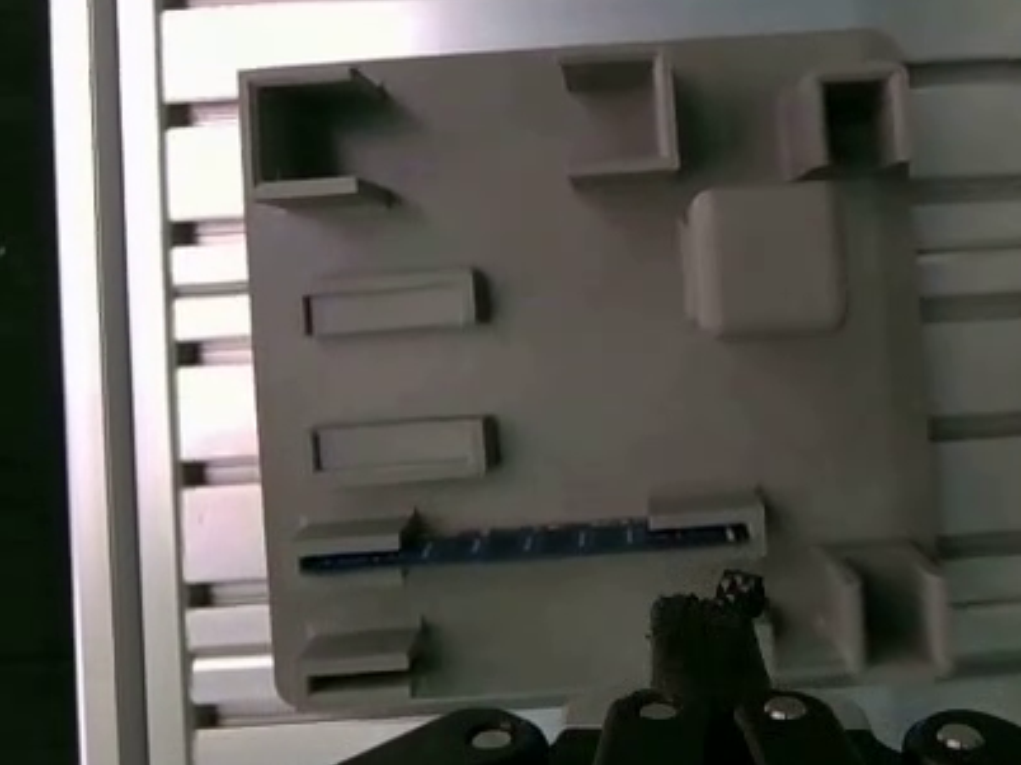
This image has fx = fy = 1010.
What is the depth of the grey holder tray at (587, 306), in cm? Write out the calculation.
Real span ≈ 21.4 cm
Edges: (256, 396), (915, 352)
Span in the image = √((915 − 256)² + (396 − 352)²) = 660 px
Distance from the camera = focal length × real span ÷ span in the image = 1010 × 21.4 ÷ 660 = 32.7 cm
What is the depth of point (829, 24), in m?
0.338
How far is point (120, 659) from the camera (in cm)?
32.7
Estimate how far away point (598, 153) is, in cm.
32.7
